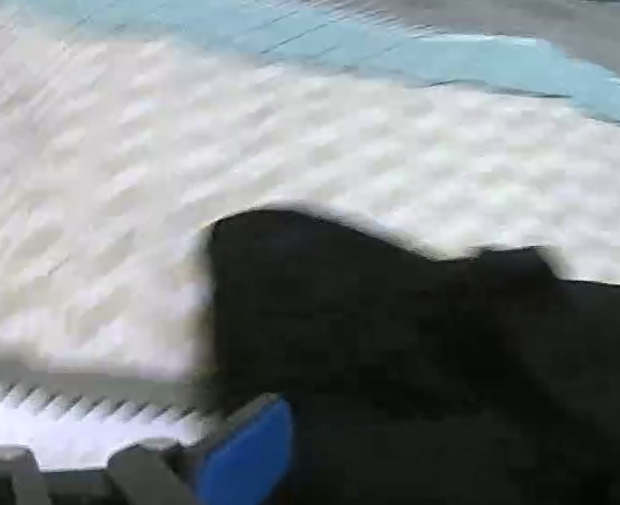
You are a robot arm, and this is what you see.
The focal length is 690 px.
How far into the scene is the spot at pixel [184, 288], counting from the camera?
A. 9.4 cm
B. 5.2 cm
C. 31.3 cm
D. 17.2 cm
C
Please verify whether the lens is less than 10 cm from the bed near [1, 129].
A. Yes
B. No
B
Which of the spot at pixel [20, 424] and the spot at pixel [346, 95] is at the front, depth-wise?
A. the spot at pixel [20, 424]
B. the spot at pixel [346, 95]
A
What is the direct line distance between the bed near [1, 129] and the spot at pixel [249, 23]?
A. 20.8 cm
B. 79.3 cm
C. 32.5 cm
D. 50.7 cm
A
need distance the spot at pixel [62, 397] to the spot at pixel [20, 424]
A. 2.1 cm
B. 0.5 cm
C. 1.1 cm
A
Please determine how far apart the spot at pixel [151, 387] and the spot at pixel [184, 288] are.
A. 5.6 cm
B. 3.0 cm
C. 0.9 cm
D. 1.6 cm
A
Give the depth of the spot at pixel [151, 387] relative to the camera.
A. 53.7 cm
B. 27.2 cm
C. 106.2 cm
B
